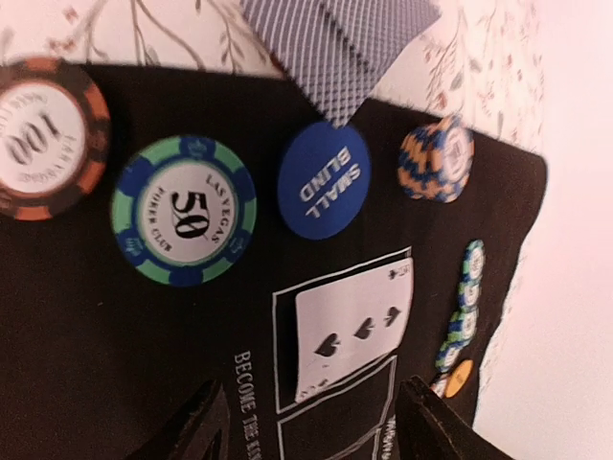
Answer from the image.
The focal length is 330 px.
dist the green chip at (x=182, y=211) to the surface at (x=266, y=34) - 6.9 cm.
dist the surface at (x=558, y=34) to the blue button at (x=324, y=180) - 49.5 cm.
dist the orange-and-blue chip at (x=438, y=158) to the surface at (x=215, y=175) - 10.3 cm.
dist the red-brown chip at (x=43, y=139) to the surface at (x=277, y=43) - 8.1 cm.
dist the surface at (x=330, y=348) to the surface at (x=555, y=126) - 45.8 cm.
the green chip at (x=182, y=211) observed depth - 7.8 cm.
